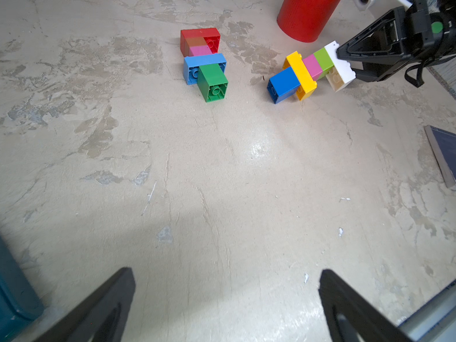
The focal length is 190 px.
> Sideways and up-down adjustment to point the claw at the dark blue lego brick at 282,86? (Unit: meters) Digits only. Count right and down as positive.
(+0.084, -0.058)
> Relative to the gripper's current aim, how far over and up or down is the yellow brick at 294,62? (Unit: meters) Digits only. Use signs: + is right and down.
(+0.104, -0.090)
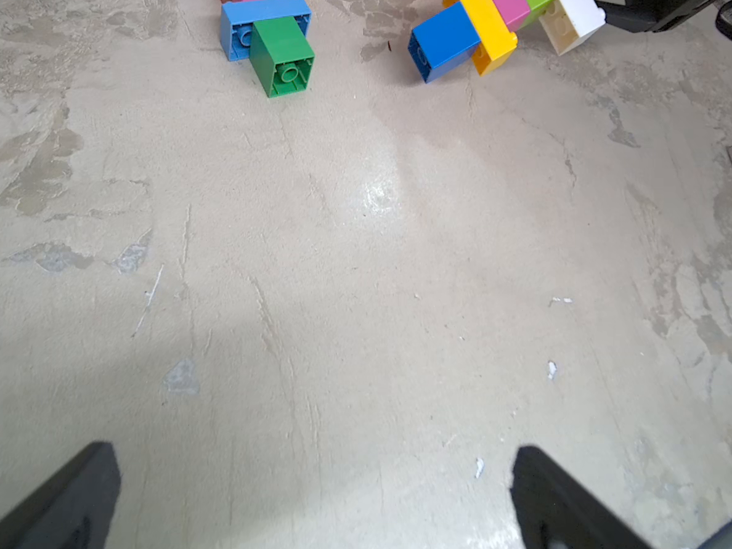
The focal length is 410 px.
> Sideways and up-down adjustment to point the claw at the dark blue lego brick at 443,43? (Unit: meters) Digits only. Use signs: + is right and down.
(+0.090, -0.066)
